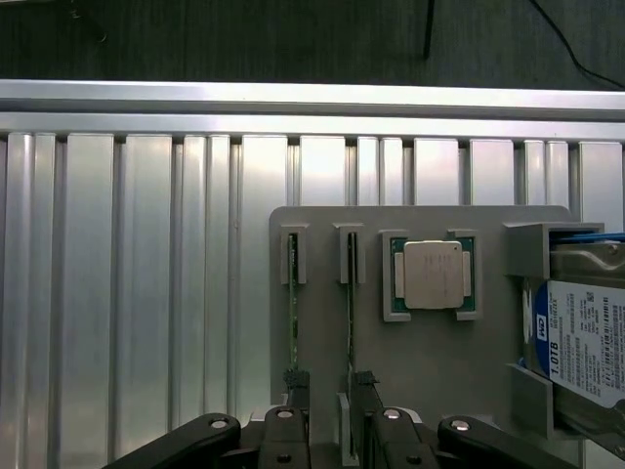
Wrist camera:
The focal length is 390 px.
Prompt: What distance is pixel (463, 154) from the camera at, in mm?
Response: 275

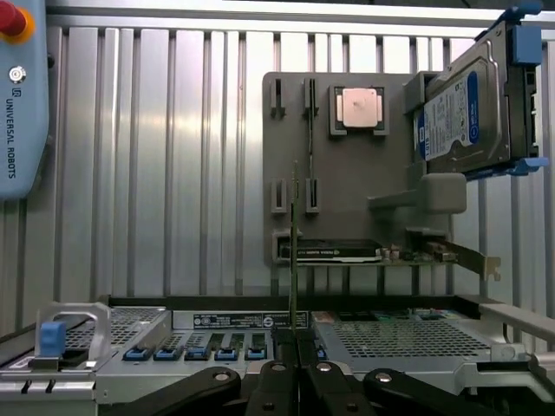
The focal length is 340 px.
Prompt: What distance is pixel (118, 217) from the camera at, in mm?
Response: 376

